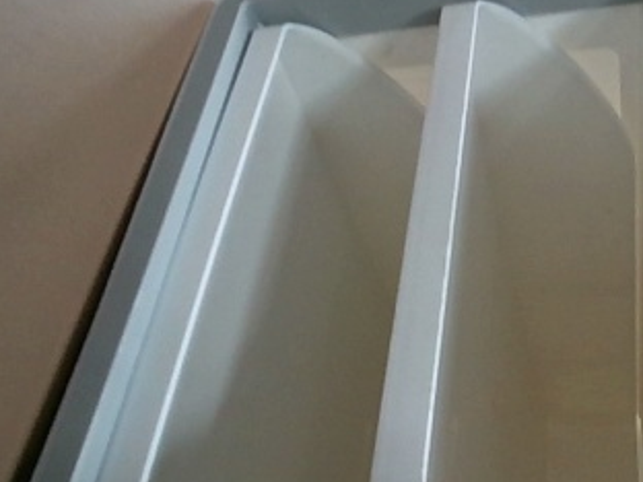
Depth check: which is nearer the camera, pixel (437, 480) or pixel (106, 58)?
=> pixel (437, 480)
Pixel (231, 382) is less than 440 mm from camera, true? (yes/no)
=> yes
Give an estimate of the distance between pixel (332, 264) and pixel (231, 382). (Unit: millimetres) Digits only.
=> 84
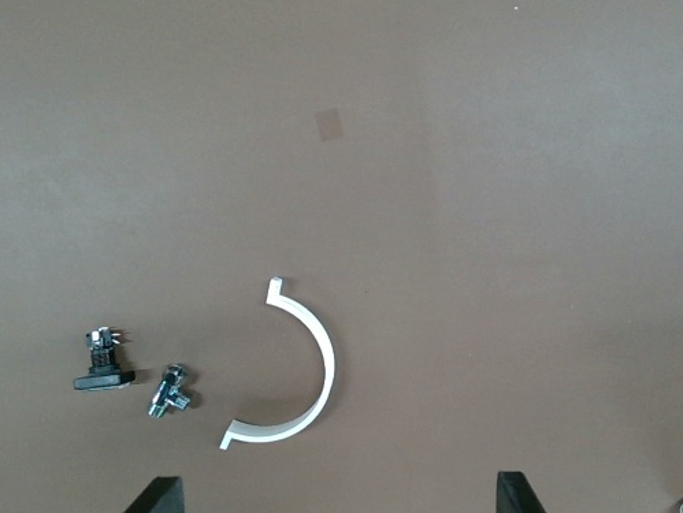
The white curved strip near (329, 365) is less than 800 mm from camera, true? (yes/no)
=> yes
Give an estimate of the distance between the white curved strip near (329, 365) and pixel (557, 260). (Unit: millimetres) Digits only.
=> 260
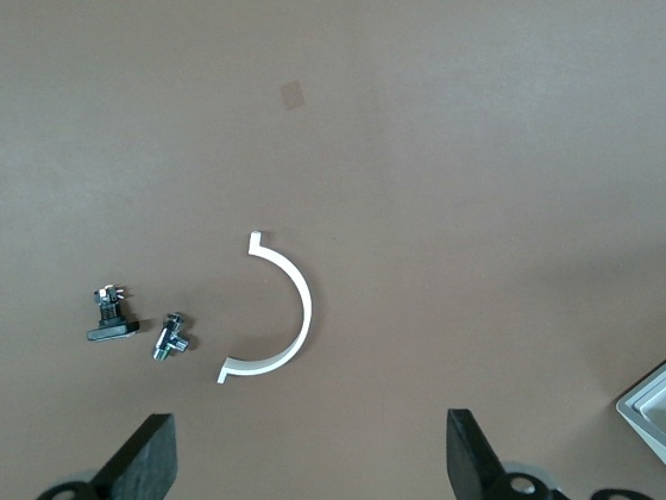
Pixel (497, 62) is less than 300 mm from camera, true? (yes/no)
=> no
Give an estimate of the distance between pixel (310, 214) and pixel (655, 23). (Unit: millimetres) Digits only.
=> 449
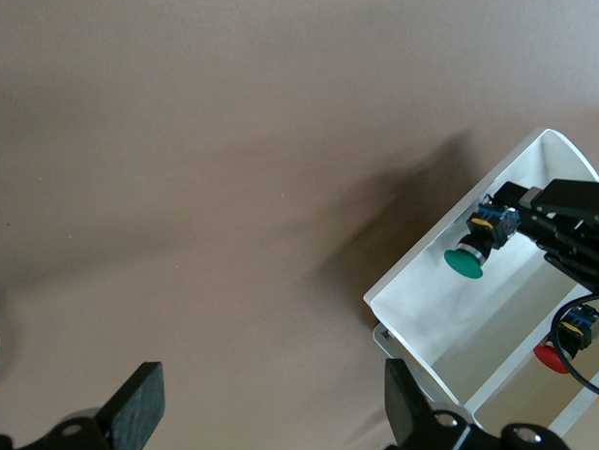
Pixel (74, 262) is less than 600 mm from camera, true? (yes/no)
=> yes
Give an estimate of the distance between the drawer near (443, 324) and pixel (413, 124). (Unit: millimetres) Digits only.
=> 238
